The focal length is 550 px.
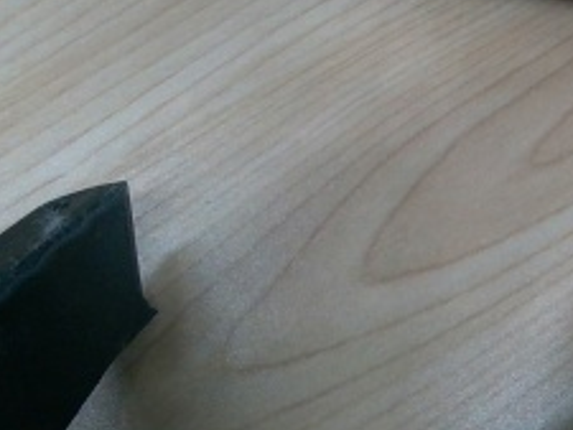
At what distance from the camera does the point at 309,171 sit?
0.109m

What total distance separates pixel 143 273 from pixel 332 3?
7.1 cm

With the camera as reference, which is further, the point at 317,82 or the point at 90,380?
the point at 317,82

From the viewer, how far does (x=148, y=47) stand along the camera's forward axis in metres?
0.125

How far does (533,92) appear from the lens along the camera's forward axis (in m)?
0.110

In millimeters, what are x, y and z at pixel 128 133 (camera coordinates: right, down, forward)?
(-32, -17, 117)

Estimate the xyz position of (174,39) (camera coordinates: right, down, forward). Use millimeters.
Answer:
(-24, -39, 125)

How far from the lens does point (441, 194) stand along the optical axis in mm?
104

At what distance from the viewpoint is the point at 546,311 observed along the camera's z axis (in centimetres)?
9.4

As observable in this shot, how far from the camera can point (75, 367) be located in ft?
0.246

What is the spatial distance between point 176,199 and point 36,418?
0.164 feet

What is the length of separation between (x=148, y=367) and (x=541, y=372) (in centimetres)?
6.7

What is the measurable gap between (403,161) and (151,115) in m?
0.053

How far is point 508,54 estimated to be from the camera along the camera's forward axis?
114mm

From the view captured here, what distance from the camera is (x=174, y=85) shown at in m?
0.120

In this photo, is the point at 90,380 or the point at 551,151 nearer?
the point at 90,380

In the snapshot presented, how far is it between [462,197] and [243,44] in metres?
0.058

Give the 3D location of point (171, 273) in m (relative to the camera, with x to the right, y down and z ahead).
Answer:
(-0.020, 0.011, 0.105)

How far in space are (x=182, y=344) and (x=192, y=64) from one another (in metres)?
0.059

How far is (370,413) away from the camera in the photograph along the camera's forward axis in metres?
0.092

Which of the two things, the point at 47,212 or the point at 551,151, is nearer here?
the point at 47,212
